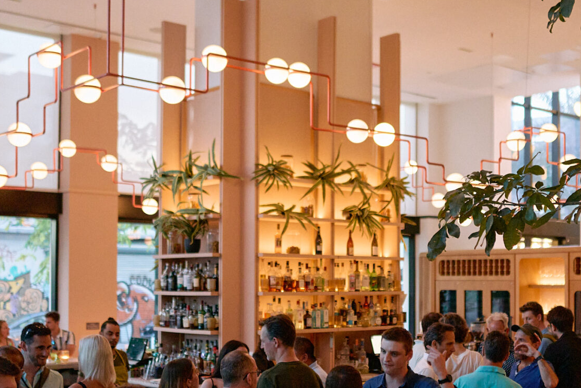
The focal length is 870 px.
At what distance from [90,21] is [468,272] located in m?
7.13

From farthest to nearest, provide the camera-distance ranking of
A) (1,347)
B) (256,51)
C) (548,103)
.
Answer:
(548,103)
(256,51)
(1,347)

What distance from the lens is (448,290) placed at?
49.3ft

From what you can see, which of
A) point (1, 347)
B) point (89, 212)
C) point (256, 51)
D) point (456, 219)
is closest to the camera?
point (456, 219)

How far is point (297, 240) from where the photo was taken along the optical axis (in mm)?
9532

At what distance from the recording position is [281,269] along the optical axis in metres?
9.36

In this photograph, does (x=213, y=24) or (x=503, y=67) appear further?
(x=503, y=67)

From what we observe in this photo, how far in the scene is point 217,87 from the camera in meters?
9.42

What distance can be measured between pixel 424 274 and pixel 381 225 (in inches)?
255

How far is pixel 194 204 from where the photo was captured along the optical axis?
31.0 ft

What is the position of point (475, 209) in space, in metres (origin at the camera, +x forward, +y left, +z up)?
(2.78, -0.60, -0.05)

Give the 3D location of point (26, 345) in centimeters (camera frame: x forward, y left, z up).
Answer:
(570, 166, -97)

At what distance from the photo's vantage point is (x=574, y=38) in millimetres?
12824

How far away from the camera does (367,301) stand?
1002 centimetres

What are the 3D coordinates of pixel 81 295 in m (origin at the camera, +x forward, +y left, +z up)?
(12.61, 2.91, -1.45)

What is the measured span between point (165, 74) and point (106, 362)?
522 centimetres

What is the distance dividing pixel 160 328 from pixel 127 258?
4.39 m

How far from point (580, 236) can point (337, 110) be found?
622 centimetres

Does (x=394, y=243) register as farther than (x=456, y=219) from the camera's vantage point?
Yes

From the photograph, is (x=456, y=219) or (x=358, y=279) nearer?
(x=456, y=219)

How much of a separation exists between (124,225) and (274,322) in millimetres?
9364

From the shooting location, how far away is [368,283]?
9.89 metres

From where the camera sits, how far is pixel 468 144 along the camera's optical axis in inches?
673
